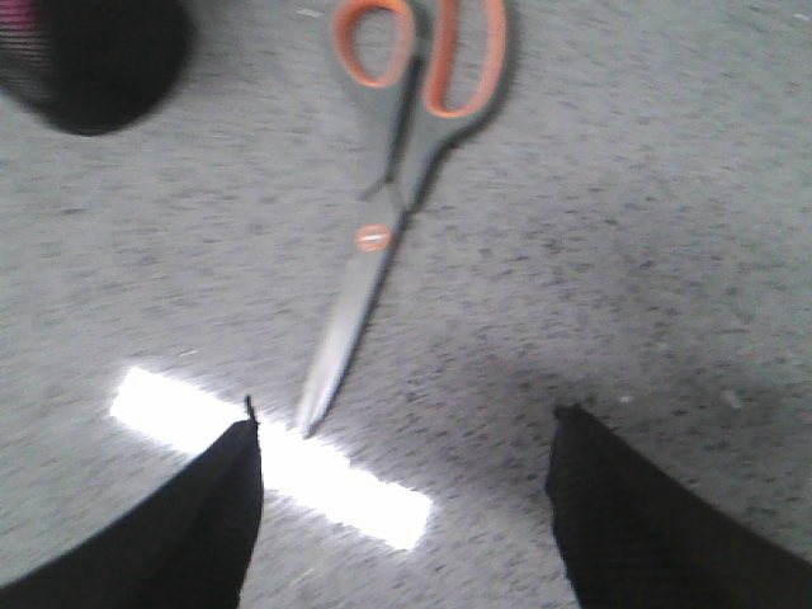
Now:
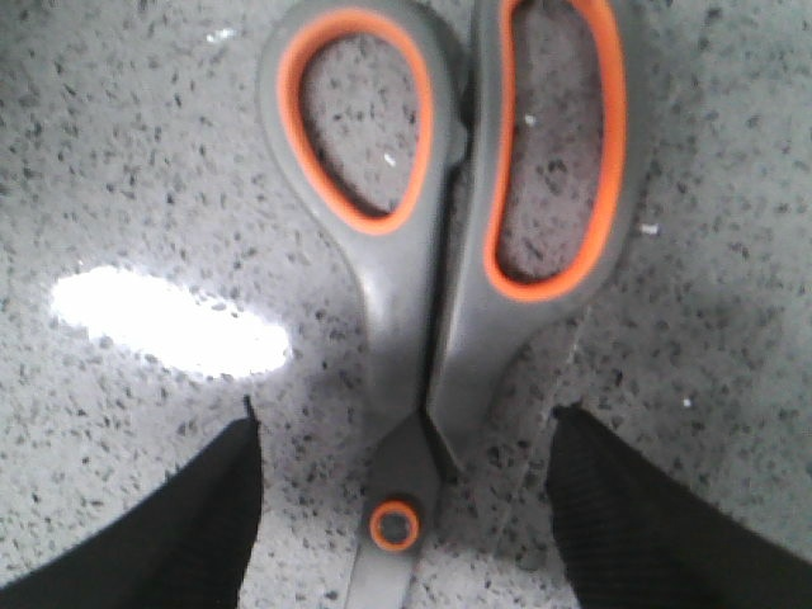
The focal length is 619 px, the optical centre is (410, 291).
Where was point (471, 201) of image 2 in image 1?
[423, 73]
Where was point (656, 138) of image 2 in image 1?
[523, 52]
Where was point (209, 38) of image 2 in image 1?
[299, 11]
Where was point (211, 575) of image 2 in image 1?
on the gripper
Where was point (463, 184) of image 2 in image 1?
[423, 70]
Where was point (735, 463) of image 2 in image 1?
[571, 220]
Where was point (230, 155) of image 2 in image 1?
[307, 63]
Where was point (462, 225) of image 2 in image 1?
[418, 86]
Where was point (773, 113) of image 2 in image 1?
[584, 39]
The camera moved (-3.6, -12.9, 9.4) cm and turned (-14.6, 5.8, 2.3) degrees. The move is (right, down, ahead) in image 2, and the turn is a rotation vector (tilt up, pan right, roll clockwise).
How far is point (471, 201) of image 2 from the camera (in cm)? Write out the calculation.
Match in image 1: (423, 73)
Lens distortion: small
Without the rotation = (423, 73) rotated by (14.6, -5.8, -2.3) degrees = (344, -127)
Disparity in y = -127 - 201 = -328 px
Pixels from centre = -127 - 291 = -418 px
Depth = (focal length * move down - pixels from centre * move ahead) / disparity = (619 * (-12.9) - (-418) * 9.4) / (-328) = (-7985.1 - (-3929.2)) / (-328) = -4055.9 / (-328) = 12.4 cm
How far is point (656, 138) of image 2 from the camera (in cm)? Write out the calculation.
Match in image 1: (523, 52)
Lens distortion: small
Without the rotation = (523, 52) rotated by (14.6, -5.8, -2.3) degrees = (456, -153)
Disparity in y = -153 - 138 = -291 px
Pixels from centre = -153 - 291 = -444 px
Depth = (focal length * move down - pixels from centre * move ahead) / disparity = (619 * (-12.9) - (-444) * 9.4) / (-291) = (-7985.1 - (-4173.6)) / (-291) = -3811.5 / (-291) = 13.1 cm
